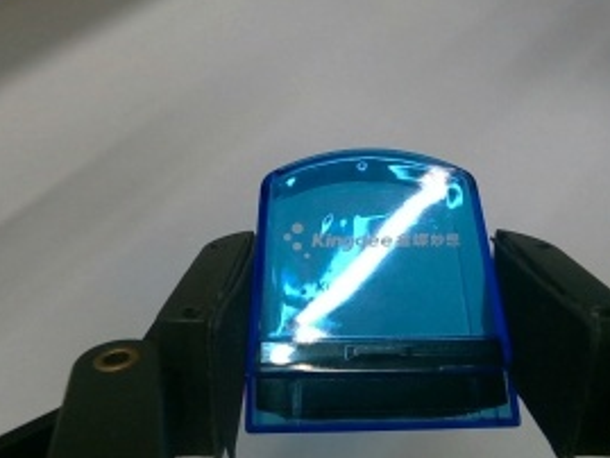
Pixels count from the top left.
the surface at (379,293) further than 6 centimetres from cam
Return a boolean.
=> True
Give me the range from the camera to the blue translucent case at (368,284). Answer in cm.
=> 9 centimetres
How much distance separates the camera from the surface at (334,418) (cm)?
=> 8 centimetres
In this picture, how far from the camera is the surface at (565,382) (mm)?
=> 73 millimetres
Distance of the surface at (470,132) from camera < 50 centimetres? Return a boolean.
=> True
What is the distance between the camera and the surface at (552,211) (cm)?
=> 20 centimetres
